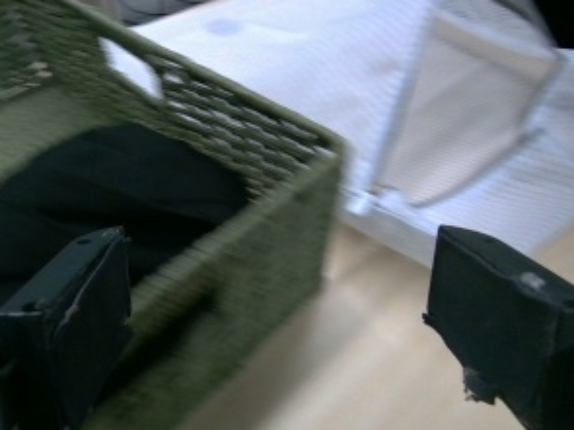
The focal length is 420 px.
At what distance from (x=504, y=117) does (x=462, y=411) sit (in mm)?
264

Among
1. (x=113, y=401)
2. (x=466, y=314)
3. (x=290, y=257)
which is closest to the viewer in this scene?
(x=466, y=314)

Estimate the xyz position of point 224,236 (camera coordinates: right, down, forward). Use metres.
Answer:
(-0.024, 0.008, 0.158)

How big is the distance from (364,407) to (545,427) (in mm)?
178

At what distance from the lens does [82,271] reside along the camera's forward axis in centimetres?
7.3

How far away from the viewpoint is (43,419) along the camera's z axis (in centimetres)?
6.3

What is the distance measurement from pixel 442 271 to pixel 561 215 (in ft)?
1.00

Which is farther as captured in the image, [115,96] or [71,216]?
[115,96]

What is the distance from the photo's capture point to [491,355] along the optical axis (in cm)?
8.2

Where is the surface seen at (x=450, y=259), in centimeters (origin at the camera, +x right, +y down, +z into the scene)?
(3.4, 0.9, 9.2)

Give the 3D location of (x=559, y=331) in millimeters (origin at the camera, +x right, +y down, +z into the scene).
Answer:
(41, 18, 68)

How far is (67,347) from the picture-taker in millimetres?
65

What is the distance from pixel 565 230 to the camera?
0.33 meters

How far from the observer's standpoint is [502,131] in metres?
0.39

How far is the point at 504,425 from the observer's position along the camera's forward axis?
0.774ft

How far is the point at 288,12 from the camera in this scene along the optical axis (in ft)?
1.90

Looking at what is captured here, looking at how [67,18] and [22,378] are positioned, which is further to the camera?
[67,18]

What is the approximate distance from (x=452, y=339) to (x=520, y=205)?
0.957 ft

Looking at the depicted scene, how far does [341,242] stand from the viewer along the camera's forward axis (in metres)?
0.31

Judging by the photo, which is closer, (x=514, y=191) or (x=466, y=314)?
(x=466, y=314)

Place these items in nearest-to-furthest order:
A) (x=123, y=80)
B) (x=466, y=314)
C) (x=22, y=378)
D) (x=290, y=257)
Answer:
(x=22, y=378)
(x=466, y=314)
(x=290, y=257)
(x=123, y=80)

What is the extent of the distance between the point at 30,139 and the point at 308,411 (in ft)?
1.07

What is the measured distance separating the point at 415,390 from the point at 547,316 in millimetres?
197
